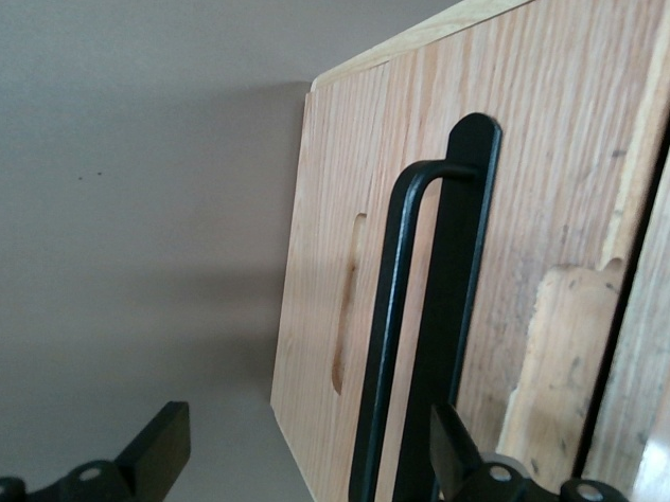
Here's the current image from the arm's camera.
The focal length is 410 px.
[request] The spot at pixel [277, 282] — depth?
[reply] Close to 0.396 metres.
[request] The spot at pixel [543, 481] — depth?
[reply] Close to 0.137 metres.
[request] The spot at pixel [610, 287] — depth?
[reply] Close to 0.121 metres.
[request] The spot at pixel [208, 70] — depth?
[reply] Close to 0.336 metres.
